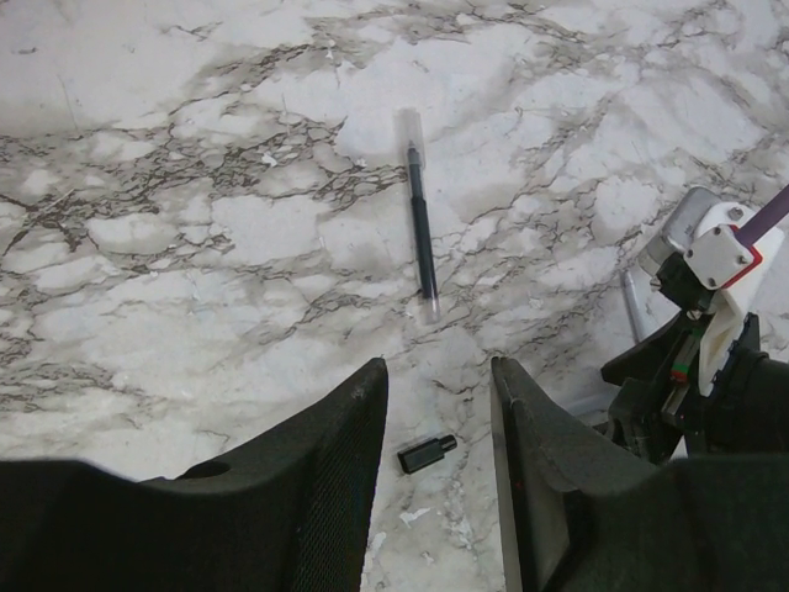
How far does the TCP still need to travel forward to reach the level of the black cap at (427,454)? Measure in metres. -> 0.048 m.
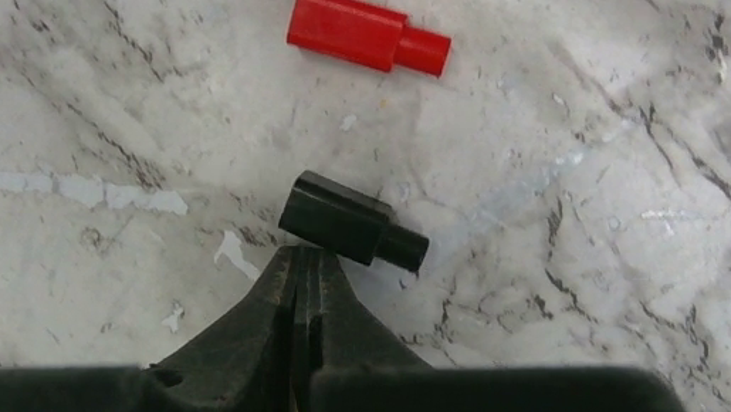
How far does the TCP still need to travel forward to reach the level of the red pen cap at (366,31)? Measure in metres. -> 0.024 m.
